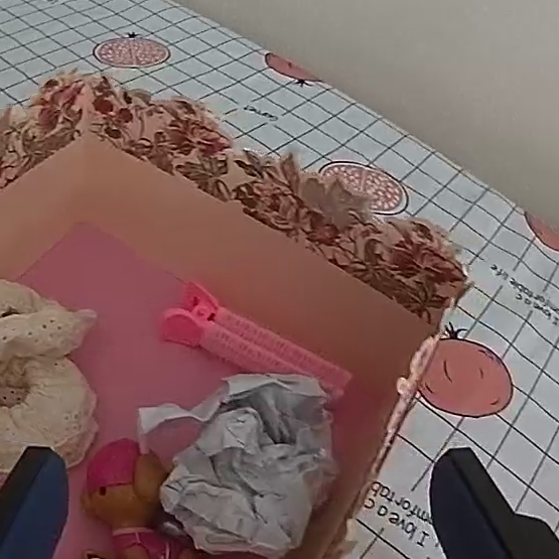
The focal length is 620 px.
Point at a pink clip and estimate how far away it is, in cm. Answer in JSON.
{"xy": [249, 343], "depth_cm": 33.1}
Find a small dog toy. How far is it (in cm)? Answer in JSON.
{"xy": [138, 522], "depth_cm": 25.4}
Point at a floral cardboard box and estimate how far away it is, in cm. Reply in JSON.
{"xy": [148, 167], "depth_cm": 33.6}
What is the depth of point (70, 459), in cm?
28.1
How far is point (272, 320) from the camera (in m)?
0.35
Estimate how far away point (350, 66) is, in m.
0.61
